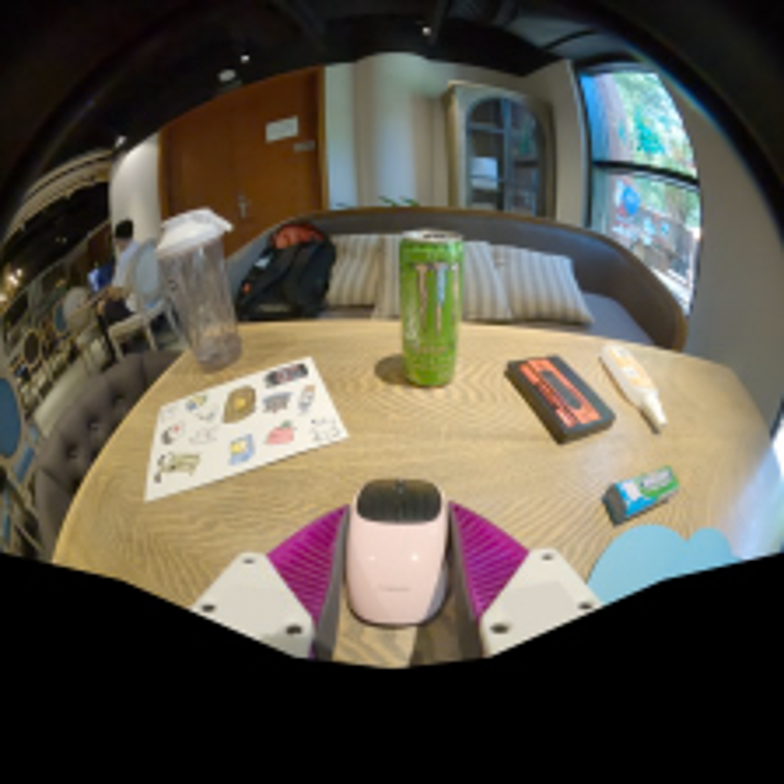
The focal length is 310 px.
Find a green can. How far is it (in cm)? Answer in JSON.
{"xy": [432, 260], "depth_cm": 23.8}
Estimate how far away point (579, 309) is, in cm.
86.3
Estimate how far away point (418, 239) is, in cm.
23.5
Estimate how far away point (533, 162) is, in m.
1.713
